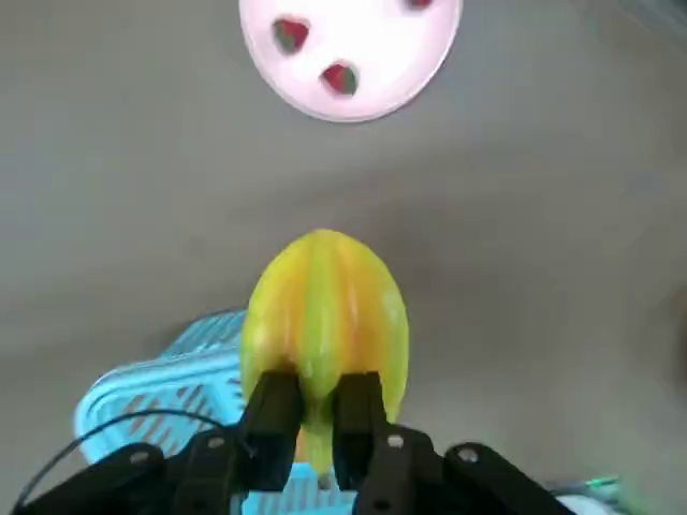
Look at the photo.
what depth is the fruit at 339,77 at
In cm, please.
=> 39.6 centimetres.
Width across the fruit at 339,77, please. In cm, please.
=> 3.3 centimetres.
